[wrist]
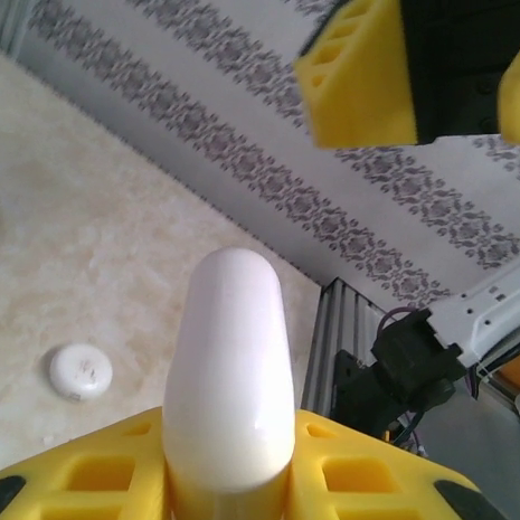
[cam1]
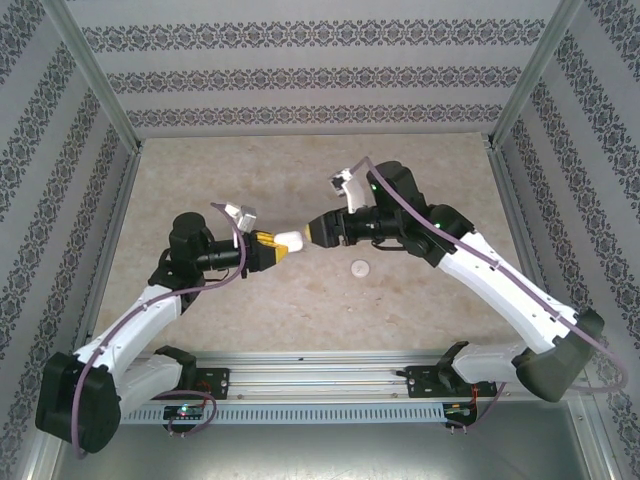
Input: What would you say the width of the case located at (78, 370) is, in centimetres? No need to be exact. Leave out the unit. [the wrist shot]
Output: 5
